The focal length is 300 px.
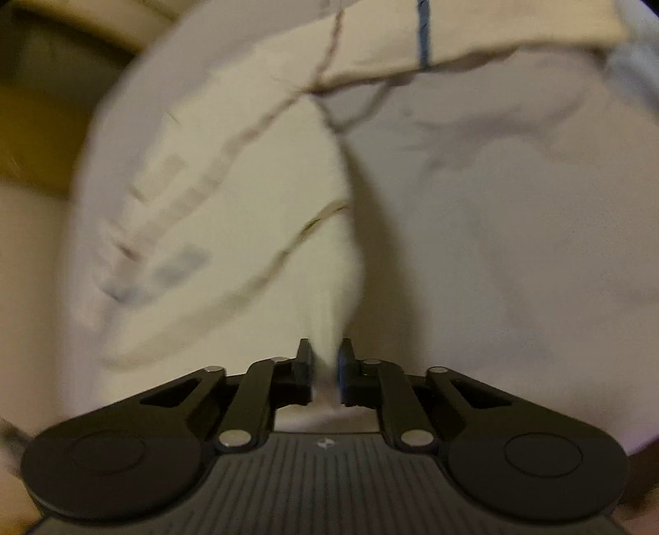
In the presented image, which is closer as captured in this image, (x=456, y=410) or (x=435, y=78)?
(x=456, y=410)

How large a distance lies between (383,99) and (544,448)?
0.332 m

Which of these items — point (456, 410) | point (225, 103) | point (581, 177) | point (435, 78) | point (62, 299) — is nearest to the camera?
point (456, 410)

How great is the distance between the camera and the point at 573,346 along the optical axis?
17.2 centimetres

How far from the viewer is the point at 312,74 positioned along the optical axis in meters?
0.319

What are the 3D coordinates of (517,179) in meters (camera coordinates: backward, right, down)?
(-0.210, 0.159, -0.085)

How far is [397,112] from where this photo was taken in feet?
0.901

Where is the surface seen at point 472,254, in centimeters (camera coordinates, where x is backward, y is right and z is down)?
(-22.6, 11.7, -2.2)

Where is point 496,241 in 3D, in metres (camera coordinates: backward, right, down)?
(-0.216, 0.136, -0.031)

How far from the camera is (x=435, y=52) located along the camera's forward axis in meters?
0.245

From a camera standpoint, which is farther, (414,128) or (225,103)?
(225,103)

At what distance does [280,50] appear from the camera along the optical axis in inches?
13.81

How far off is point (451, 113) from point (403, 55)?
10.0 centimetres

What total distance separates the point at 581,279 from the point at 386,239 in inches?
6.73

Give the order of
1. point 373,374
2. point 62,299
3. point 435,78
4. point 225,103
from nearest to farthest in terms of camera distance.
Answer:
1. point 373,374
2. point 435,78
3. point 225,103
4. point 62,299

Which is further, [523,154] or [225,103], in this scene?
[225,103]

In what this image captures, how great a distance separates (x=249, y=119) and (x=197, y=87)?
0.237m

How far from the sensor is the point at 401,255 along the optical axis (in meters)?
0.256

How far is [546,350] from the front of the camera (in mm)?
184

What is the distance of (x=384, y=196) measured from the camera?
0.272 metres

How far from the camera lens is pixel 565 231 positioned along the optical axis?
18.5 cm

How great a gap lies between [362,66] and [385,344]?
1.001 ft

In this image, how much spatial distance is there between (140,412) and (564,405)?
255 mm
